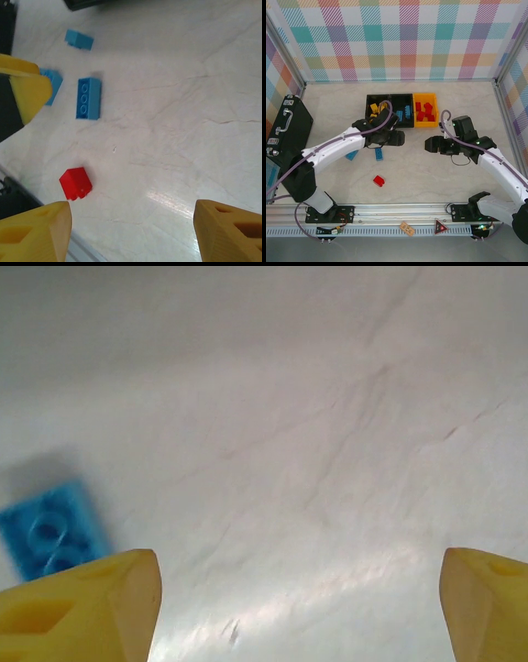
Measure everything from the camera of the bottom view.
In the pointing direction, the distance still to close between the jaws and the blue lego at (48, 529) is 69 mm.
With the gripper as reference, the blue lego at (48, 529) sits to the left.
